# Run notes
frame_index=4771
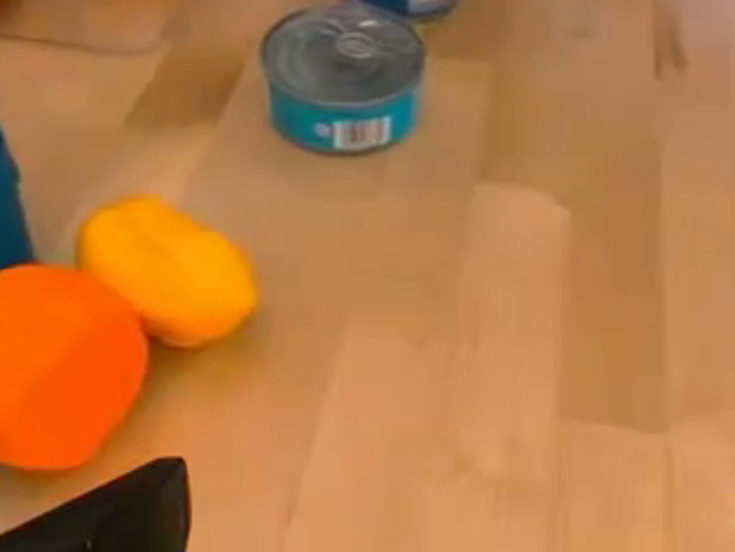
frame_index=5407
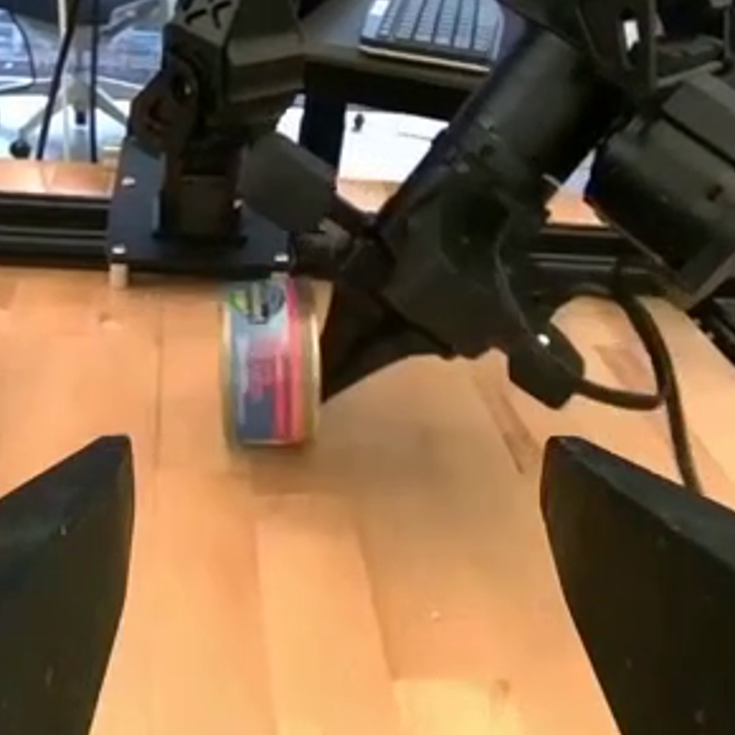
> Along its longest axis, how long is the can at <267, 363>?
85 millimeters
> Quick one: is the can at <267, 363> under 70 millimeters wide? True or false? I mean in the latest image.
true
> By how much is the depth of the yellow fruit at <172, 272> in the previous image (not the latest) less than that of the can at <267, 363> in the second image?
97 millimeters
